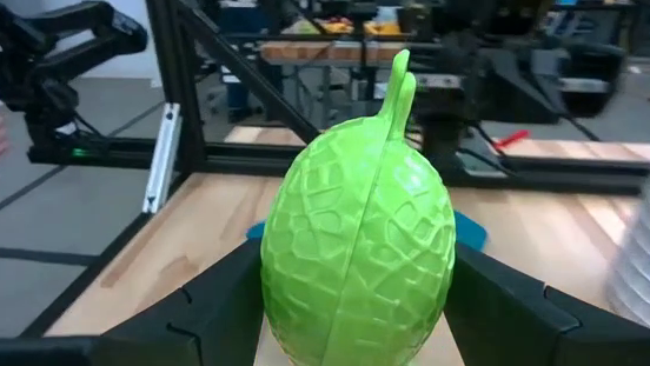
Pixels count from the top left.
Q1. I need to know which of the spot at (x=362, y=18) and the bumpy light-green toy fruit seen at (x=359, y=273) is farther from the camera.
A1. The spot at (x=362, y=18)

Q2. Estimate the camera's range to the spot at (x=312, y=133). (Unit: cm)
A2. Around 52 centimetres

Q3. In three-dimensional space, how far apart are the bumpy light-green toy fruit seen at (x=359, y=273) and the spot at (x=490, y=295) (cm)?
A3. Around 3 centimetres

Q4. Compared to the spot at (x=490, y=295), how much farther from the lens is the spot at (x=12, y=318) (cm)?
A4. Around 128 centimetres

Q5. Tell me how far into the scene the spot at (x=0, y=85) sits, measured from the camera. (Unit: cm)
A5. Around 53 centimetres

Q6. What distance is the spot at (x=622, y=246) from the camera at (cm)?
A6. Around 34 centimetres

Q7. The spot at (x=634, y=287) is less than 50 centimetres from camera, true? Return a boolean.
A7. True

